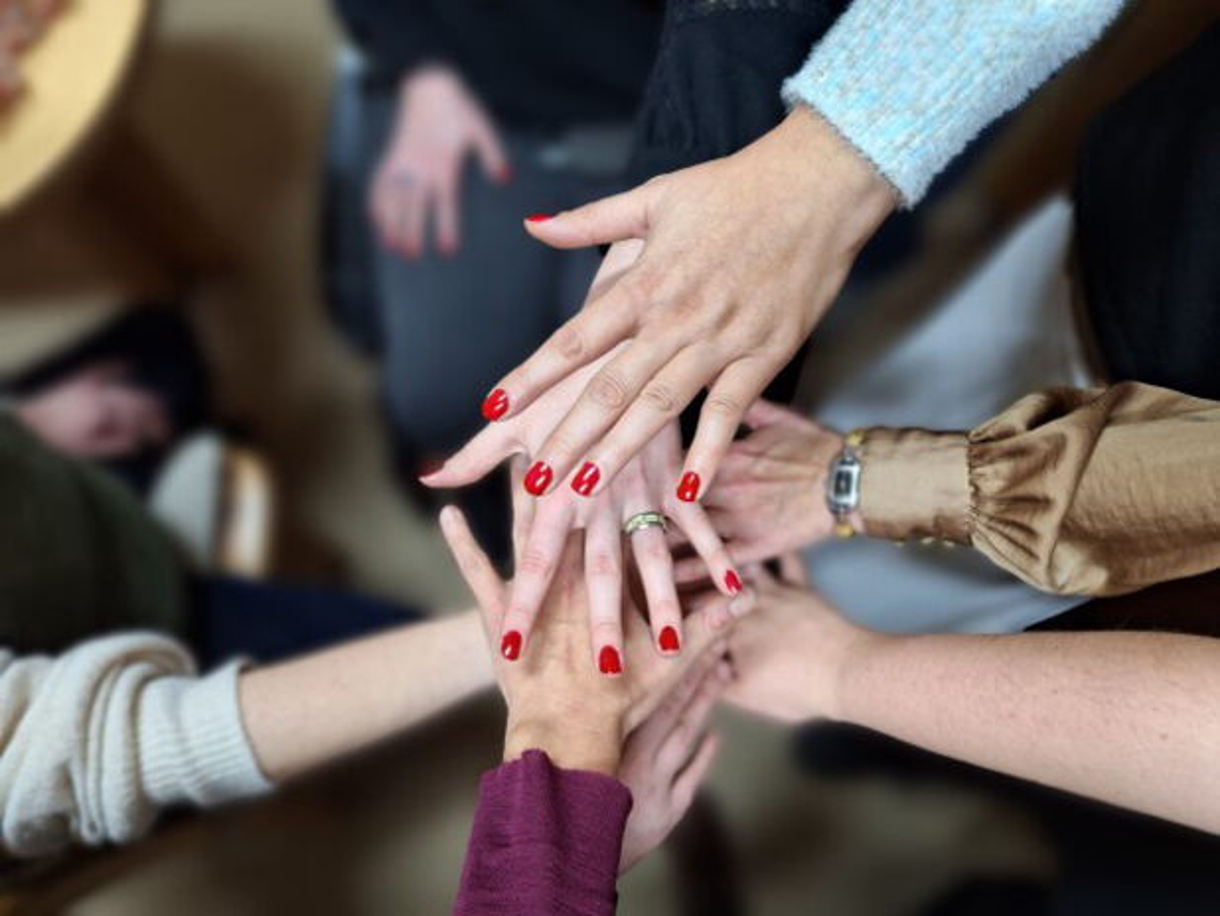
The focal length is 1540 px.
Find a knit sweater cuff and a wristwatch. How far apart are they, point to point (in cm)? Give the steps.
Knit sweater cuff: pixel (196, 741), depth ≈ 88.0 cm
Wristwatch: pixel (845, 484), depth ≈ 90.1 cm
Offset in the image plane ≈ 40.1 cm
Depth offset = 90.1 − 88.0 = 2.1 cm
Straight-line distance = √(offset in the image plane² + depth offset²) = √(40.1² + 2.1²) = 40.2 cm
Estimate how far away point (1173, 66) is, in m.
0.846
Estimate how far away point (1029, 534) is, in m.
0.823
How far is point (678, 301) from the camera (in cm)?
81.3
